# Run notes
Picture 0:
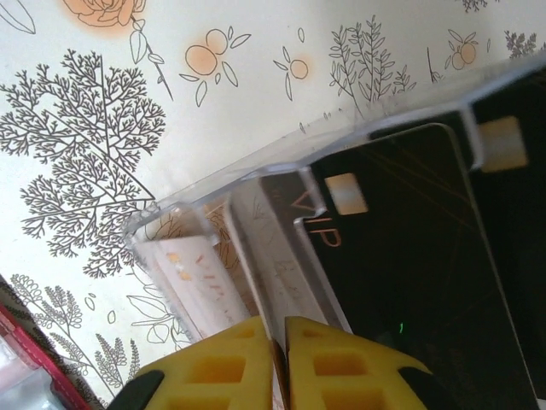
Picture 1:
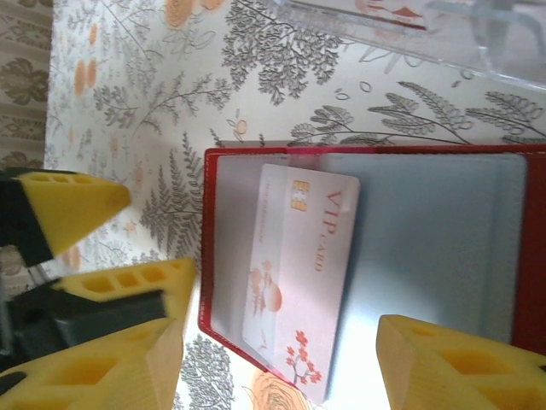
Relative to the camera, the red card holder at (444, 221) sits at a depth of 10.0cm.
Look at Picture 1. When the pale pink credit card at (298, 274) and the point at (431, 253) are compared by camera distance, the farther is the pale pink credit card at (298, 274).
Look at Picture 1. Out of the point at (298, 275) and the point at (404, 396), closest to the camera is the point at (404, 396).
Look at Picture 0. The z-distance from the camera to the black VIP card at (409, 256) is 8.0cm.
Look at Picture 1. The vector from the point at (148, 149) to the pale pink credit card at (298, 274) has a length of 17.2cm.
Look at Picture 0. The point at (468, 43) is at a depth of 17.1cm.
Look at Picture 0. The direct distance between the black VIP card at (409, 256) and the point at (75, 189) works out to 12.1cm.
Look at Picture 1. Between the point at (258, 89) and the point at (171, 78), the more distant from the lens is the point at (171, 78).
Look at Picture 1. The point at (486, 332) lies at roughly 9.3cm from the camera.
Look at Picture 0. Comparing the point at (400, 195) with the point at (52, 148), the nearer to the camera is the point at (400, 195).
